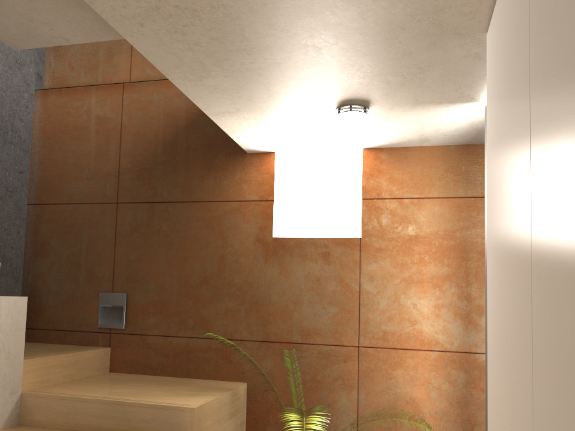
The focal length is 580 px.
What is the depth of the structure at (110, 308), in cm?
429.7
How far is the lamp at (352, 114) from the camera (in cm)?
309.3
